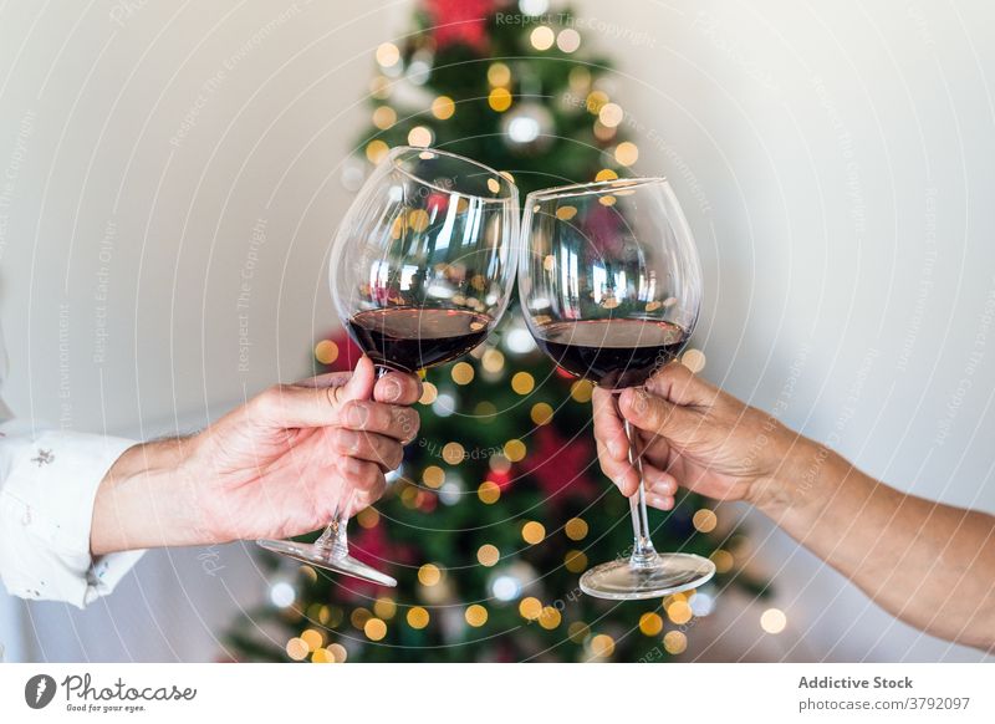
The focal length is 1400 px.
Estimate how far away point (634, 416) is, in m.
0.761
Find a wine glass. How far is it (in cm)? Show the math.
Location: (418, 285)
Edge pixels: (328, 569), (455, 154)
Apparent size = sqrt((455 - 328)**2 + (569 - 154)**2) = 434 px
Actual size ~ 22.0 cm
Distance from the camera = focal length * actual size / apparent size = 1400 * 22.0 / 434 = 71.0 cm
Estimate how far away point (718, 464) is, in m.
0.865
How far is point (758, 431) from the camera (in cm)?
84.8
